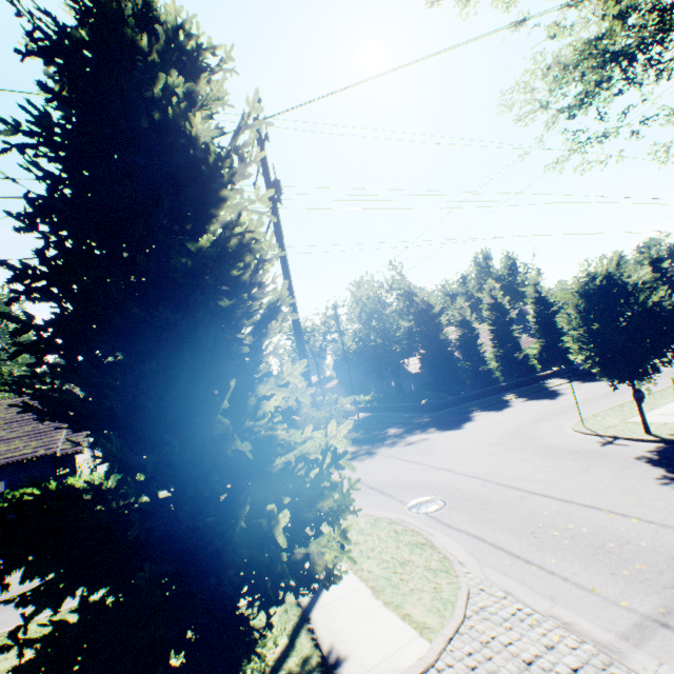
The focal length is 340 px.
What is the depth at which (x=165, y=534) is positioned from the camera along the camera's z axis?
4855 millimetres

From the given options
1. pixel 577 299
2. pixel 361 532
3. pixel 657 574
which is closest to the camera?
pixel 657 574

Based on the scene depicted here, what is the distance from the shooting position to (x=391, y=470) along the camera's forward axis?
14.0 meters

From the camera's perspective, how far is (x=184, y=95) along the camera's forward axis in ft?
20.1

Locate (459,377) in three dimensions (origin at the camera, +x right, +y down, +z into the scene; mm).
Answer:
(10501, 3470, 28844)

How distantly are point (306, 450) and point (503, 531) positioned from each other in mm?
5676

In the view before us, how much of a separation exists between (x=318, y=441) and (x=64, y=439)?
2486cm

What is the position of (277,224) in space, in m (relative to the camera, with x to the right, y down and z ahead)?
(-1.60, -3.02, 9.08)

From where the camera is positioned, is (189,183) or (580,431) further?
(580,431)

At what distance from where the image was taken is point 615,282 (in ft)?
37.9

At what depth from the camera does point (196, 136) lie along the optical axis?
5031 millimetres

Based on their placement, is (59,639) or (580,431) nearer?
(59,639)

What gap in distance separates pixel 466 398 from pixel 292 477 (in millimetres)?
26831

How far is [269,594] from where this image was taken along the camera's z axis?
4047 millimetres

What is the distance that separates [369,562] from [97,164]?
8856mm

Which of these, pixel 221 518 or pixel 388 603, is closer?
pixel 221 518

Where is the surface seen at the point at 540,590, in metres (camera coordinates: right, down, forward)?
(3.35, 4.16, 5.54)

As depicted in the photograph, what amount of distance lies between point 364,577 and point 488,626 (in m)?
2.51

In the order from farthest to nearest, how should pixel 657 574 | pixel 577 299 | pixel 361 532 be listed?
pixel 577 299 → pixel 361 532 → pixel 657 574

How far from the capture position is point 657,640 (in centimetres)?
423

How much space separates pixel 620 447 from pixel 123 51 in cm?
1636

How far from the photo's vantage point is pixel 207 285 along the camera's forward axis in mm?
5828

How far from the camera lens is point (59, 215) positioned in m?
5.15
